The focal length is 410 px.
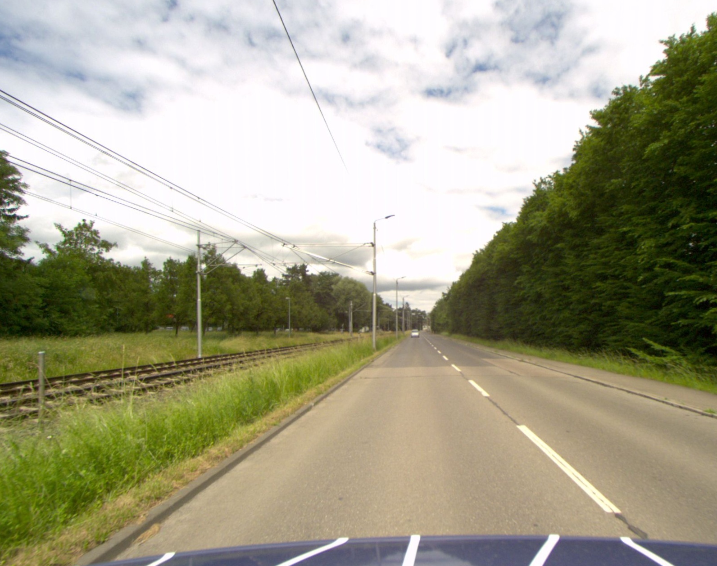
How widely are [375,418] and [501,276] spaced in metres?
34.8

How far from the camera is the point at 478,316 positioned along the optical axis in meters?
57.9

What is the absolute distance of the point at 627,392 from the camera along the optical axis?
9.37 meters

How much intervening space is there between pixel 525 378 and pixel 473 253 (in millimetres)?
37558

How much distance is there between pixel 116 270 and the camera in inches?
2066

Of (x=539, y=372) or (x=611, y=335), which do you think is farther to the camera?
(x=611, y=335)

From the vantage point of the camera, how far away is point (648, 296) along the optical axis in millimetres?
14902

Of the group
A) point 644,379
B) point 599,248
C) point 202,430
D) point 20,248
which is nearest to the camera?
point 202,430

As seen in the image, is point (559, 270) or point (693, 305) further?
point (559, 270)

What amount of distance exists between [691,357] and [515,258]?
22.4 metres

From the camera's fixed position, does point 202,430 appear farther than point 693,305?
No

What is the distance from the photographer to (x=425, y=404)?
892 centimetres

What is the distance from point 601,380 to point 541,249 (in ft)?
59.5

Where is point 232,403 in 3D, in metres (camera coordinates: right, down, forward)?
(-2.12, 2.12, 7.32)

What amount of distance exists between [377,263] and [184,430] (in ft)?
73.6

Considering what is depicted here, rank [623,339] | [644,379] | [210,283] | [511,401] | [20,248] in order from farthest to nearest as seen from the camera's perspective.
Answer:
[210,283]
[20,248]
[623,339]
[644,379]
[511,401]

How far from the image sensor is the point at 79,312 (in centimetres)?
4153

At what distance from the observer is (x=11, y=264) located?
33926 millimetres

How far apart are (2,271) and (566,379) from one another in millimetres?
37795

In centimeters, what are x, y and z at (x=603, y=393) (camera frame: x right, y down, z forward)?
(640, 282, 958)

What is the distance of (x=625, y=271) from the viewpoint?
16.7 metres

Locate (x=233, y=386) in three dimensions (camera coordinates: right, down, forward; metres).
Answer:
(-2.23, 1.96, 7.86)

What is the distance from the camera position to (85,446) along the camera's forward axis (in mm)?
4491
